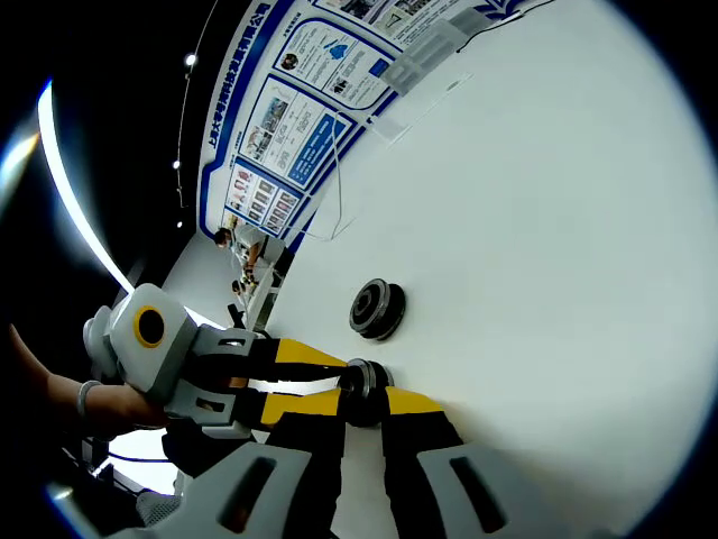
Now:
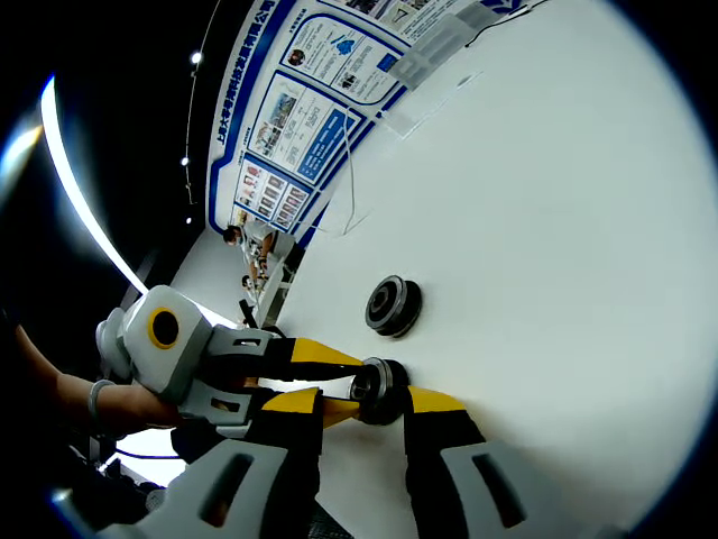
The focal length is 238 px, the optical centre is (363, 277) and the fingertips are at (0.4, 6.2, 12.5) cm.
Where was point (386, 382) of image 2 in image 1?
[369, 383]
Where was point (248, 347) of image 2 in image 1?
[233, 347]
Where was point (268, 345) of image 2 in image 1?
[253, 345]
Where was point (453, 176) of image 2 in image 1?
[438, 180]
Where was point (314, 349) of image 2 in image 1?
[298, 350]
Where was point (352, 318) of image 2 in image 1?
[337, 321]
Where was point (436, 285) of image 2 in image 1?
[420, 288]
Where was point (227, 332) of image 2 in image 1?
[212, 332]
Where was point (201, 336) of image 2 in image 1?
[186, 335]
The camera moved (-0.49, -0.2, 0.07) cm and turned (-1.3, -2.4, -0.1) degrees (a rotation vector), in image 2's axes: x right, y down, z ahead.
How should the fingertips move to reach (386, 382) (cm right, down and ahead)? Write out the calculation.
Match in image 1: (369, 383)
Lens distortion: small
With the camera's turn undone = (369, 383) rotated by (1.3, 2.4, 0.1) degrees = (379, 377)
Shift in x = 379 - 386 = -7 px, too small to triangulate
Estimated depth ≈ 12.1 cm
Right of the camera ≈ 1.3 cm
Down from the camera ≈ 5.7 cm
From the fingertips = (right, down, depth) - fingertips = (1.3, 5.7, 12.1) - (0.4, 6.2, 12.5) = (0.9, -0.5, -0.4) cm
Between the fingers? yes
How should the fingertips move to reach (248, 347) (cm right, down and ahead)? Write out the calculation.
Match in image 1: (233, 347)
Lens distortion: too large to triangulate
Estimated depth ≈ 15.1 cm
Right of the camera ≈ -8.2 cm
Down from the camera ≈ 5.0 cm
From the fingertips = (right, down, depth) - fingertips = (-8.2, 5.0, 15.1) - (0.4, 6.2, 12.5) = (-8.6, -1.2, 2.6) cm
Between the fingers? no
